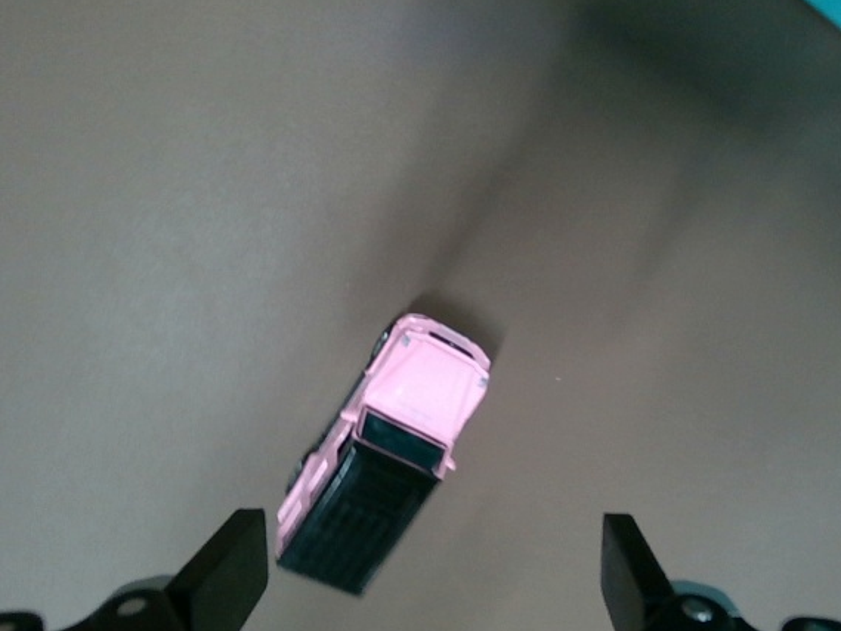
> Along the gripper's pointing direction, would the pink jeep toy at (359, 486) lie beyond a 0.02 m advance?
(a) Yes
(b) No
a
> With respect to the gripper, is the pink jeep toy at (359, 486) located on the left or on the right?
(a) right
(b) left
b
